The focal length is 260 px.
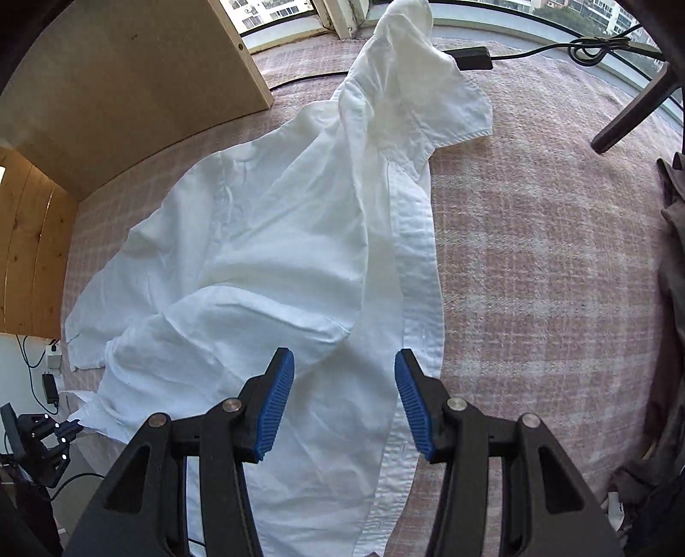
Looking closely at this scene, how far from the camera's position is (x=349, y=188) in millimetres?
143

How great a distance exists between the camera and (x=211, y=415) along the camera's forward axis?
0.220 ft

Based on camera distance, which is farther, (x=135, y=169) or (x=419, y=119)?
(x=135, y=169)

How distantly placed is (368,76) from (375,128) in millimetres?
44

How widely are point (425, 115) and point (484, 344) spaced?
0.155m

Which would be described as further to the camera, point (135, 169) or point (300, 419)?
point (135, 169)

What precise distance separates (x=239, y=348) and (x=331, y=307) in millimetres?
59

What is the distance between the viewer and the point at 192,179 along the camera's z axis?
179mm

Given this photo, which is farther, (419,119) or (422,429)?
(419,119)

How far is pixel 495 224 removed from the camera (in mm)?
132

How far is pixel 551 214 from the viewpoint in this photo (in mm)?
122

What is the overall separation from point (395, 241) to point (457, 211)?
0.043 m

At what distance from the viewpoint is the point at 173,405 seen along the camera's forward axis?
15.1 cm

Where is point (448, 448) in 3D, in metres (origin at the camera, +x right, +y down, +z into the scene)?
(0.031, 0.046, 0.061)

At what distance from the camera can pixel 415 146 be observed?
0.152 m

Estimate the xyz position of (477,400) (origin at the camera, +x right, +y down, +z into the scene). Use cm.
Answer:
(7.6, 6.3, 12.3)

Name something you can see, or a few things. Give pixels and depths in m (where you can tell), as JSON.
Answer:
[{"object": "chair leg", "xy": [634, 112]}, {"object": "shirt", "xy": [266, 257], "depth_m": 0.150}, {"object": "button placket", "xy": [418, 266]}]

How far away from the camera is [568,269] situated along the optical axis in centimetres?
11.5
